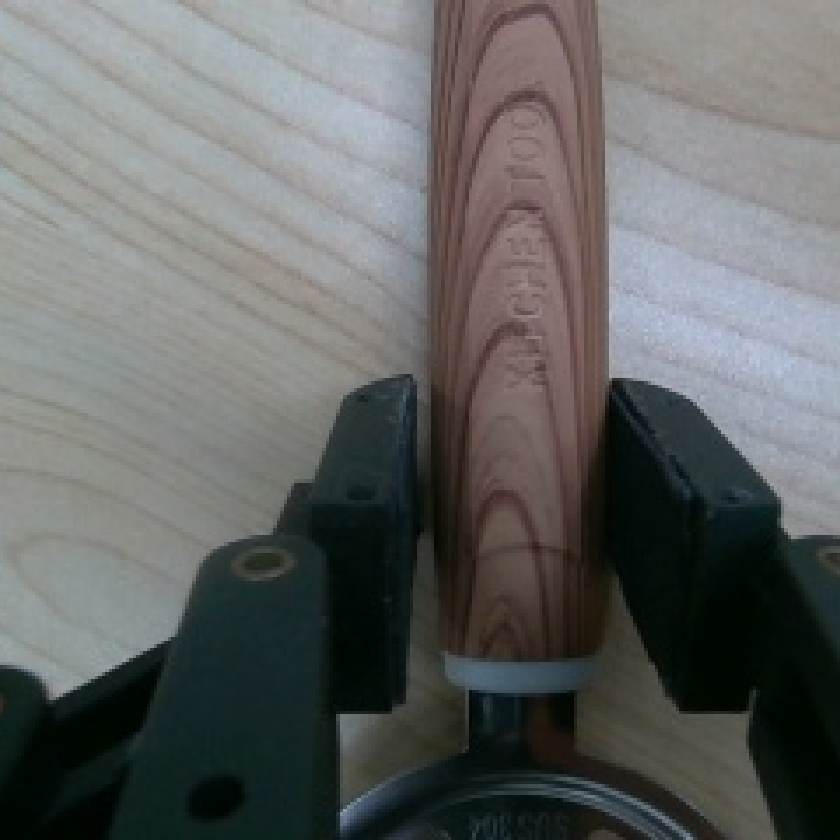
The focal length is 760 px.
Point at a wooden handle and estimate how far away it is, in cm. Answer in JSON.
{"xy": [516, 260], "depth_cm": 9.2}
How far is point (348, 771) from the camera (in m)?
0.112
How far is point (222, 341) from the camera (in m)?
0.111
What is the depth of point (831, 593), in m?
0.064
